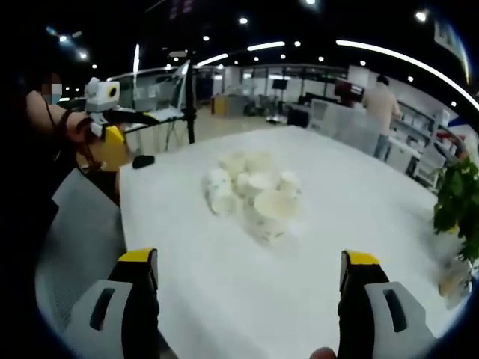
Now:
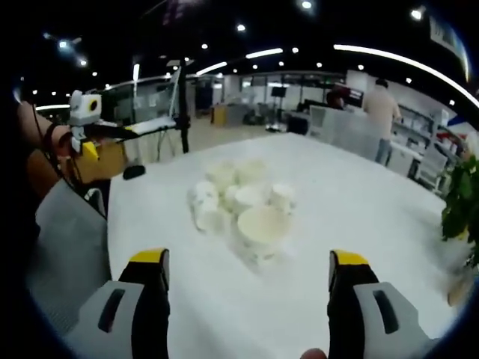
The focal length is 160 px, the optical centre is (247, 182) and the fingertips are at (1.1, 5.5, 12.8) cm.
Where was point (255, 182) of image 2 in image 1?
[264, 170]
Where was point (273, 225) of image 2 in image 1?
[283, 207]
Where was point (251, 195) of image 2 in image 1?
[263, 181]
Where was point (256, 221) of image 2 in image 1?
[268, 202]
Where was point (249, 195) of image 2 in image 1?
[261, 181]
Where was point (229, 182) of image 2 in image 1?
[239, 170]
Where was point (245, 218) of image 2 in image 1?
[259, 199]
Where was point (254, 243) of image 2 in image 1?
[268, 220]
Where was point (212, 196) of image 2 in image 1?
[227, 182]
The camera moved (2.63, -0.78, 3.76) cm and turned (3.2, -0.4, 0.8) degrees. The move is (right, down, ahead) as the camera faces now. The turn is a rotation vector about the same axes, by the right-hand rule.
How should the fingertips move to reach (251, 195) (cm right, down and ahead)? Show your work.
In image 1: (263, 181)
Lens distortion: small
With the camera's turn undone = (263, 181) rotated by (-3.2, 0.4, -0.8) degrees = (264, 190)
Disparity in x = 264 - 251 = 13 px
Pixels from centre = 264 - 247 = 17 px
Depth = (focal length × move right - pixels from centre × move ahead) / disparity = (160 × 2.63 - 17 × 3.76) / 13 = (420.8 - 63.92) / 13 = 356.88 / 13 = 27.5 cm
Right of the camera = (x - centre x) × depth / focal length = (251 - 247) × 27.5 / 160 = 0.7 cm
Down from the camera = (y - centre y) × depth / focal length = (195 - 182) × 27.5 / 160 = 2.2 cm
Offset = (right, down, depth) - fingertips = (0.7, 2.2, 27.5) - (1.1, 5.5, 12.8) = (-0.4, -3.3, 14.7) cm
Between the fingers? no
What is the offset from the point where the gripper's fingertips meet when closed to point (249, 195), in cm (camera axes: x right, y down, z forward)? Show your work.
In image 1: (261, 181)
Lens distortion: small
With the camera's turn undone = (261, 181) rotated by (-3.2, 0.4, -0.8) degrees = (262, 190)
Disparity in x = 262 - 249 = 13 px
Pixels from centre = 262 - 247 = 15 px
Depth = (focal length × move right - pixels from centre × move ahead) / disparity = (160 × 2.63 - 15 × 3.76) / 13 = (420.8 - 56.4) / 13 = 364.4 / 13 = 28.0 cm
Right of the camera = (x - centre x) × depth / focal length = (249 - 247) × 28.0 / 160 = 0.3 cm
Down from the camera = (y - centre y) × depth / focal length = (195 - 182) × 28.0 / 160 = 2.3 cm
Offset = (right, down, depth) - fingertips = (0.3, 2.3, 28.0) - (1.1, 5.5, 12.8) = (-0.8, -3.2, 15.2) cm
Between the fingers? no
